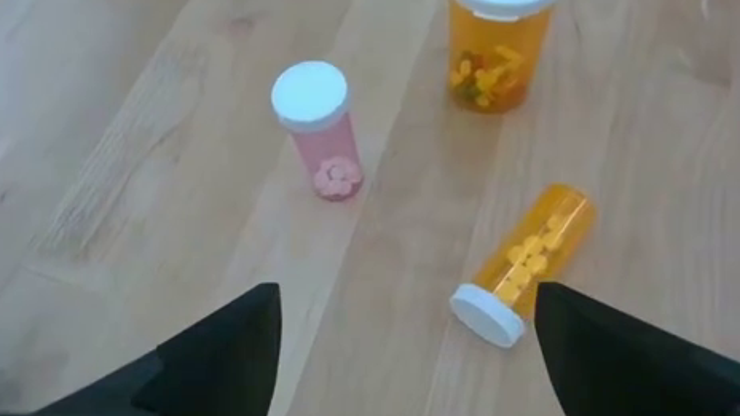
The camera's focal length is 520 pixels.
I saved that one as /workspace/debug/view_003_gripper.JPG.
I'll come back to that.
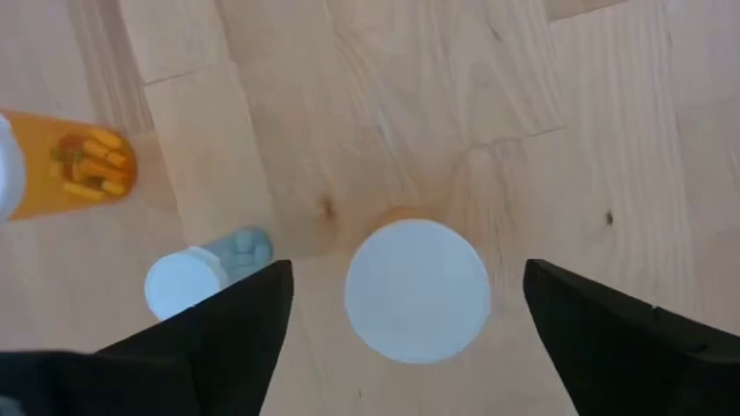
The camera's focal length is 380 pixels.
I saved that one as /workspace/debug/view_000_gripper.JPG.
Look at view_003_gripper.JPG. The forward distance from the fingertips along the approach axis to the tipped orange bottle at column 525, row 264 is 7 cm.
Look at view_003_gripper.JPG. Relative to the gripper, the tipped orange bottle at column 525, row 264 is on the right.
